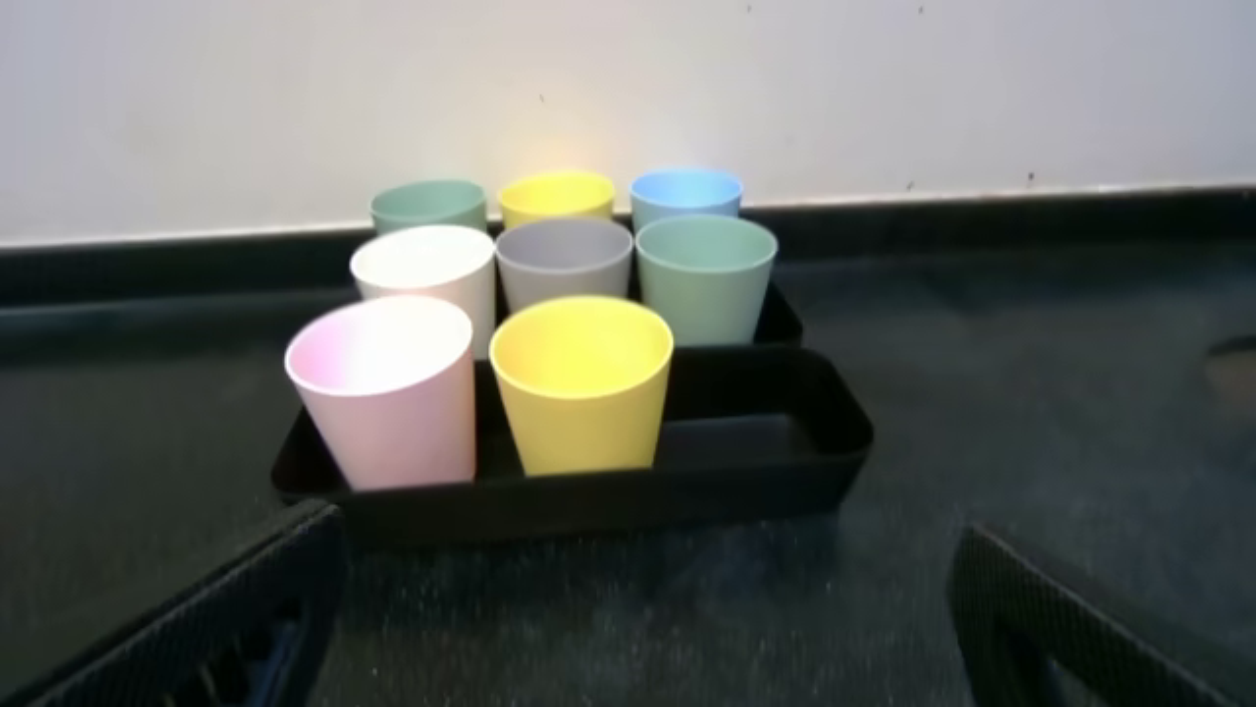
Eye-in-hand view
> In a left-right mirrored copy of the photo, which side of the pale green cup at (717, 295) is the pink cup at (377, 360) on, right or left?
right
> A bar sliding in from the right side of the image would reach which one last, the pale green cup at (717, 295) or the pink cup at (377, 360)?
the pink cup
